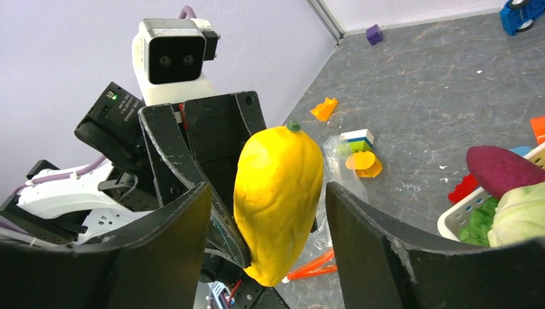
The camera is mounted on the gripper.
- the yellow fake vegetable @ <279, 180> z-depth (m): 0.12
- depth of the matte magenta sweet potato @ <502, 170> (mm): 281
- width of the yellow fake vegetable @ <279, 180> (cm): 4
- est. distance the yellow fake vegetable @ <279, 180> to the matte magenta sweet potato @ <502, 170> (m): 0.28
